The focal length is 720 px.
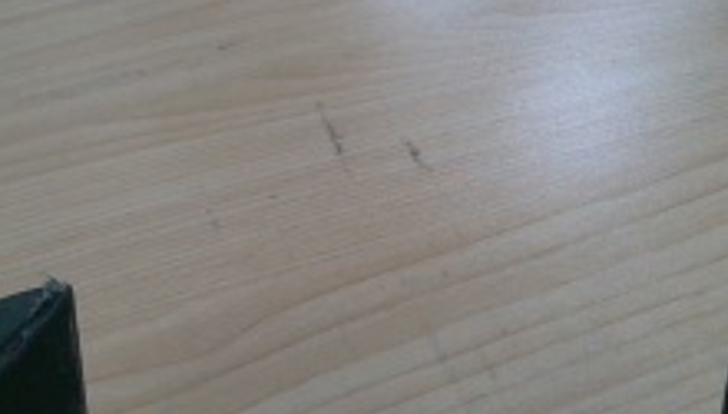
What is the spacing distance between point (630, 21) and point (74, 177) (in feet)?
0.66

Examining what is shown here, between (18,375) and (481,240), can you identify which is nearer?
(18,375)

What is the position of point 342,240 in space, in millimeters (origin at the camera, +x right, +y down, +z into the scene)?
(-6, 9, 197)

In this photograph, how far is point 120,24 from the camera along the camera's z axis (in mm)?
300

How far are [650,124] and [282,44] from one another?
13.3 centimetres

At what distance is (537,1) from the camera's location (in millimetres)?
283

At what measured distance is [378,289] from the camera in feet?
0.60

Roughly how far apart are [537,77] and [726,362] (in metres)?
0.12

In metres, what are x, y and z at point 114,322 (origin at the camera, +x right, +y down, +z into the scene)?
(-0.065, 0.030, 0.181)

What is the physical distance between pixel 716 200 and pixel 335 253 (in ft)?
0.34

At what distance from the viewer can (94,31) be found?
11.69 inches

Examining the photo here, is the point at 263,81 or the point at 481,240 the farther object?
the point at 263,81

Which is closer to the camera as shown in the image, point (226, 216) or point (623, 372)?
point (623, 372)

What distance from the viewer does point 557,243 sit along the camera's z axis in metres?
0.19

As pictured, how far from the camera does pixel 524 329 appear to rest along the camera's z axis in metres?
0.17

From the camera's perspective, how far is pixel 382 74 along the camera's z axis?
25.6cm

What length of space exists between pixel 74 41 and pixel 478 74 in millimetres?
163

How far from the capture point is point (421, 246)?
0.635 ft

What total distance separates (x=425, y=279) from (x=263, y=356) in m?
0.05

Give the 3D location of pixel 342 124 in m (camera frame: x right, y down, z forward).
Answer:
(-0.007, -0.026, 0.236)

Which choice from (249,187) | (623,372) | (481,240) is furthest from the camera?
(249,187)

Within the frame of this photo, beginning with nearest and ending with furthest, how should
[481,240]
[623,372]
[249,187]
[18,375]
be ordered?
[18,375]
[623,372]
[481,240]
[249,187]

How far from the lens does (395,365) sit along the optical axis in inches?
6.52
